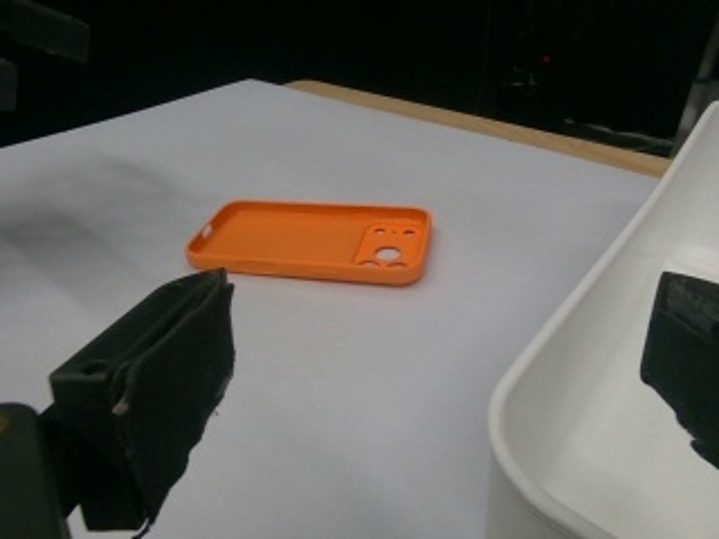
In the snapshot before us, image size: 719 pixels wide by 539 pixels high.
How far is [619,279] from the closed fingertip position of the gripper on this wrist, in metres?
0.089

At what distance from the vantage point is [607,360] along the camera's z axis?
223mm

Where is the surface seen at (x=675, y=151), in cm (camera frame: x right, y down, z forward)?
(100.5, -37.6, 148.8)

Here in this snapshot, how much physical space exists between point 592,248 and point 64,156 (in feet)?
1.565

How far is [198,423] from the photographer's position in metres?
0.081

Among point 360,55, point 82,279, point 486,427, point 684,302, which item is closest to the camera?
point 684,302

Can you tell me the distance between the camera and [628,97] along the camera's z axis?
1.770m

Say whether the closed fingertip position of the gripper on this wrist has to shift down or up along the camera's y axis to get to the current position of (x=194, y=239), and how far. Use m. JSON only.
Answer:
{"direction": "up", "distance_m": 0.026}

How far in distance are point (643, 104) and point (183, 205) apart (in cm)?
189.6

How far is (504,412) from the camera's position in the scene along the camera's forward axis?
10.1 cm

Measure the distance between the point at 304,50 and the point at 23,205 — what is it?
1.309 m

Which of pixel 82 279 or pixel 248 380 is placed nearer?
pixel 248 380

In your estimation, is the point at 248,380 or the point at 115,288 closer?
the point at 248,380

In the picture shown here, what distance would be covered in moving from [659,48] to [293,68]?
1237mm

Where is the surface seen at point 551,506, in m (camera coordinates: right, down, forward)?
(0.032, 0.040, 0.080)

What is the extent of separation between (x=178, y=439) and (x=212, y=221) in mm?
289

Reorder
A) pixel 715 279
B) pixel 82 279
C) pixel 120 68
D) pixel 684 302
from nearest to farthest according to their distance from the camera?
pixel 684 302
pixel 715 279
pixel 82 279
pixel 120 68

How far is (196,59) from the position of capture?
1.237 meters

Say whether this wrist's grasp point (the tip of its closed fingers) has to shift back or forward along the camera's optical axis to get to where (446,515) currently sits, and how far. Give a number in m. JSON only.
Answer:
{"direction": "forward", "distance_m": 0.065}

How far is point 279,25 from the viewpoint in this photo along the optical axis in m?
1.433

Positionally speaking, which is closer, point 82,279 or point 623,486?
point 623,486

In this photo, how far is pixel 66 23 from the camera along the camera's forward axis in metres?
0.309

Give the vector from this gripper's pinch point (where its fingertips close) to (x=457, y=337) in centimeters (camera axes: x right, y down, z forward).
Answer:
(3.5, 2.9, 13.9)

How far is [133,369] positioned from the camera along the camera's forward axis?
0.210ft

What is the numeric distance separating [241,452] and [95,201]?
0.938 ft

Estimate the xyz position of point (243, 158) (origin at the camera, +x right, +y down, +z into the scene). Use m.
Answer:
(-0.106, -0.103, 0.458)

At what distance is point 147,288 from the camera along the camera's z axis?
301mm
